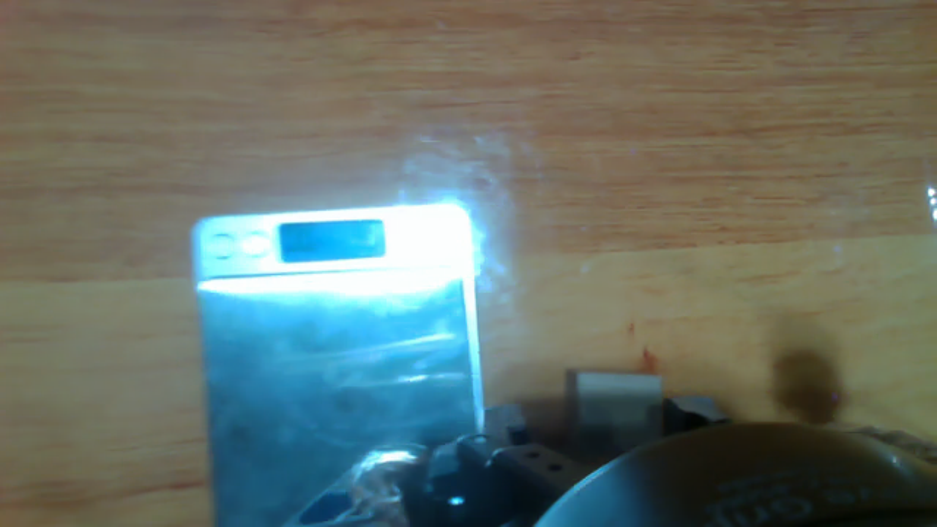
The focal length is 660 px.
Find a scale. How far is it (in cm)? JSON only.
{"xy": [337, 287], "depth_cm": 25.7}
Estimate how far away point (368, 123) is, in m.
0.273
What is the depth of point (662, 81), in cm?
27.6
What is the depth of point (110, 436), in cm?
26.5
